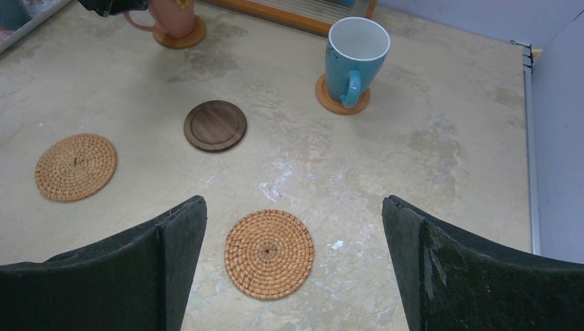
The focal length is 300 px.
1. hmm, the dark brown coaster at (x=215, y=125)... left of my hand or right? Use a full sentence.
The dark brown coaster is positioned to the gripper's left.
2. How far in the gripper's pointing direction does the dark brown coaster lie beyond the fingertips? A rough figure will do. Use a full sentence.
Counting only the direction the gripper points, the dark brown coaster is ahead of the jaw tips by 240 millimetres.
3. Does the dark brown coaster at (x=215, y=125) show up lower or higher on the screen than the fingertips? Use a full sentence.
The dark brown coaster at (x=215, y=125) is higher in the picture.
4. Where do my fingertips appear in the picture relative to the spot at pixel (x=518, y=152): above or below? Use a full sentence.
The fingertips appear below the spot at pixel (x=518, y=152) in the picture.
